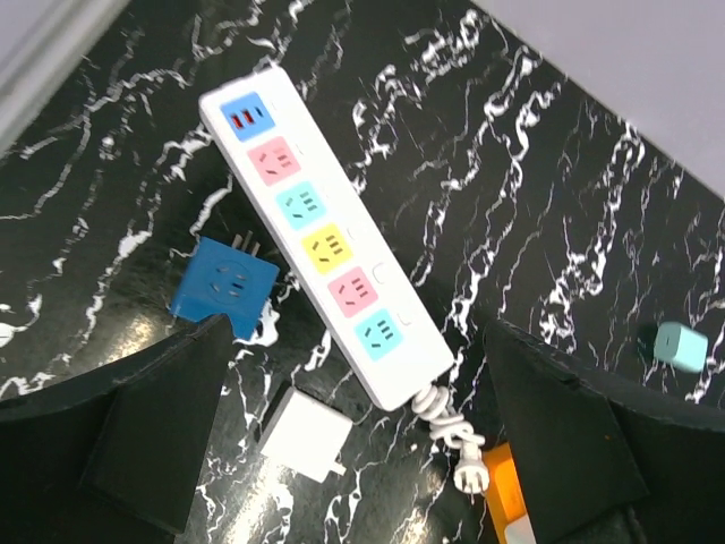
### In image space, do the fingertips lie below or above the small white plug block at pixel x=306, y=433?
Above

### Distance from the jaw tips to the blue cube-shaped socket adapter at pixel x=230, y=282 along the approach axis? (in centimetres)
Around 11.6 centimetres

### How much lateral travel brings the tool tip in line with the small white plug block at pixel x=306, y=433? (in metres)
Left: 0.043 metres

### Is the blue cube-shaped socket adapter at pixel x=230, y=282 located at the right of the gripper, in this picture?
No

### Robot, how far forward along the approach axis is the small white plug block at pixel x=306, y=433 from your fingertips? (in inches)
Around 1.9 inches

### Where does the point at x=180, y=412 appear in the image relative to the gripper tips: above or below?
Below

